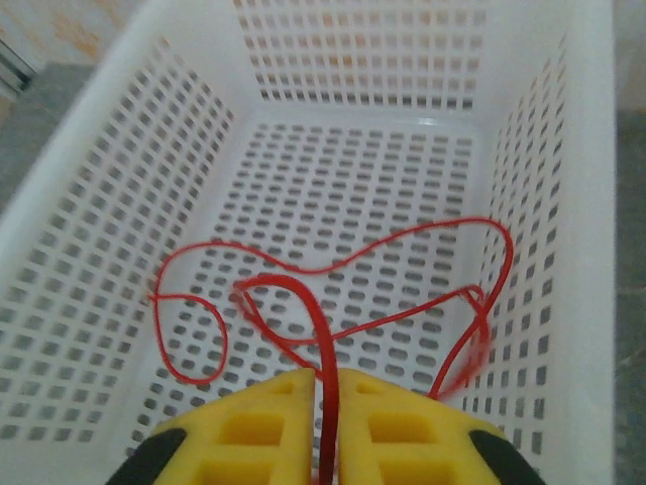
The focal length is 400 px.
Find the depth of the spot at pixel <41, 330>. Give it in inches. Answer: about 8.2 in
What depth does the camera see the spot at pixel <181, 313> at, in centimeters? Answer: about 26.6 cm
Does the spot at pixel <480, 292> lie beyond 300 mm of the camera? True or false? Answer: false
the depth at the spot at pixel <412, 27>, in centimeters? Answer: about 24.2 cm
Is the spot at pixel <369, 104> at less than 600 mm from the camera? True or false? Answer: true
